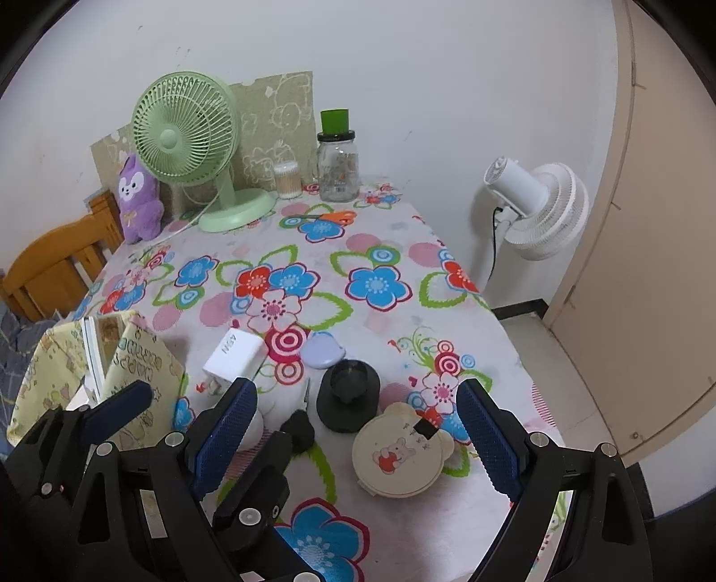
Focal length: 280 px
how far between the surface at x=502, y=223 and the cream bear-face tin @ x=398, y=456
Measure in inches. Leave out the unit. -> 25.0
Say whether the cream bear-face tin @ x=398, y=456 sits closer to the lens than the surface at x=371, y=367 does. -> yep
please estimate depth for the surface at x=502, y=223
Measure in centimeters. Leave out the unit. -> 61.2
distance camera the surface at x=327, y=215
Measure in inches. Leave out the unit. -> 19.0
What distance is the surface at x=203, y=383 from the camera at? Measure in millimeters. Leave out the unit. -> 249
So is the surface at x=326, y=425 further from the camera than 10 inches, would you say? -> nope
